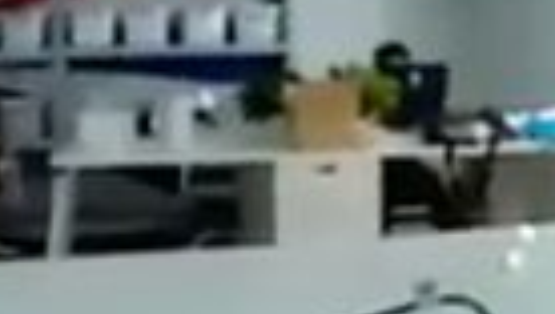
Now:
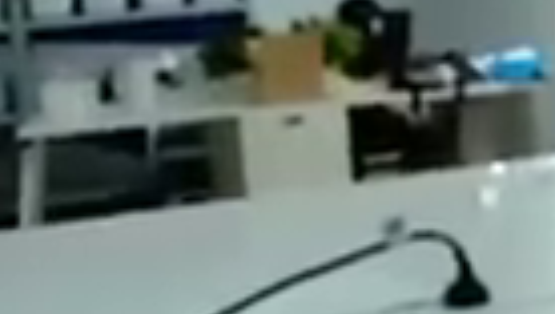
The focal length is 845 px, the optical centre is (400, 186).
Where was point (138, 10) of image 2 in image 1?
[179, 45]
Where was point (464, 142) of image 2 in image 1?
[494, 201]
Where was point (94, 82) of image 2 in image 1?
[131, 115]
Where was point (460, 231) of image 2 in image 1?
[486, 295]
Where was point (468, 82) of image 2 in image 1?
[502, 140]
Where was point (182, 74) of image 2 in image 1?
[220, 114]
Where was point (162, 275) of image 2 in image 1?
out of view
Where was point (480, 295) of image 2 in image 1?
out of view
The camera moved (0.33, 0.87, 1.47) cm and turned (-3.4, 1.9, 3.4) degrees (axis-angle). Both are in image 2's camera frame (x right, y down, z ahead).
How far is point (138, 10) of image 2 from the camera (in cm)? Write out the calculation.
In image 1: (179, 45)
Lens distortion: too large to triangulate
Estimated depth ≈ 479.9 cm
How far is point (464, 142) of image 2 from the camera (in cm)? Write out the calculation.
In image 1: (494, 201)
Lens distortion: small
With the camera's turn undone = (494, 201) rotated by (3.4, -1.9, -3.4) degrees = (465, 146)
Disparity in y = 146 − 142 = 4 px, too small to triangulate
Estimated depth ≈ 356.1 cm
